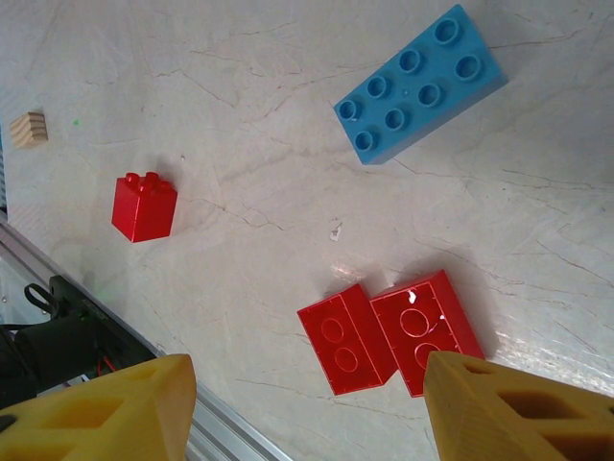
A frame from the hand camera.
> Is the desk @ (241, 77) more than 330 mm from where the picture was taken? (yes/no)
No.
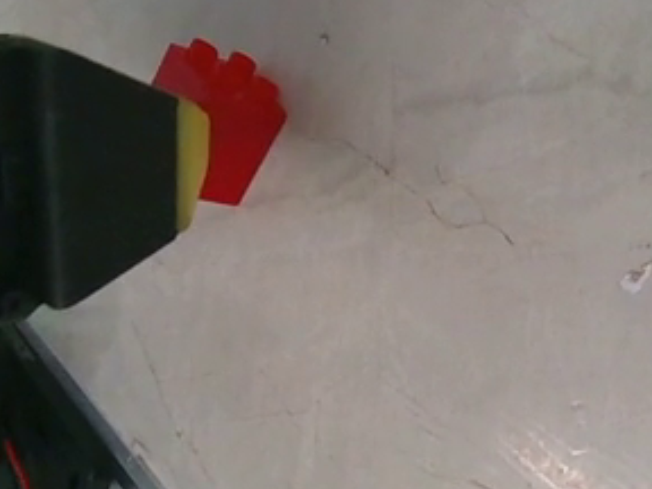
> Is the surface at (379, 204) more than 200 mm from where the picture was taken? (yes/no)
Yes.
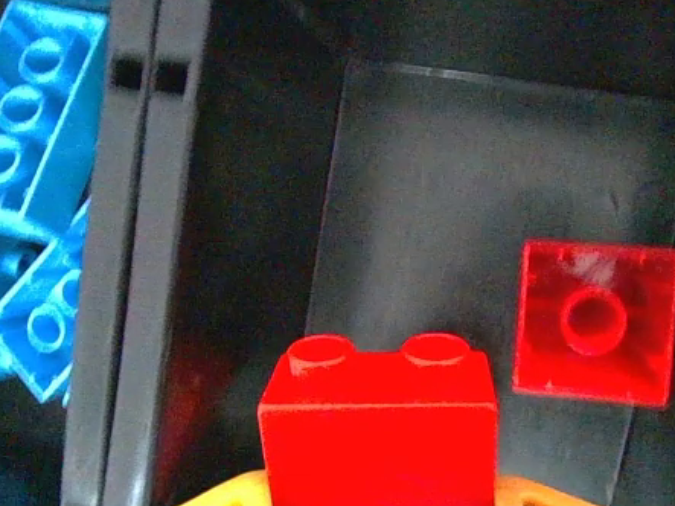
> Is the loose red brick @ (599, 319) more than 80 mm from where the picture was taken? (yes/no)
Yes.
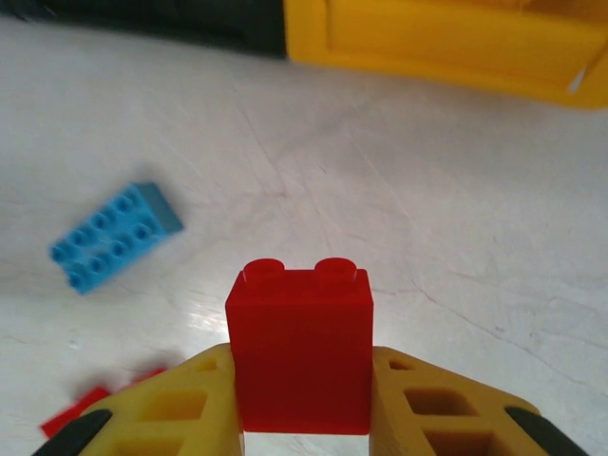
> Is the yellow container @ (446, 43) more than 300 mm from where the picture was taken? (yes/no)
No.
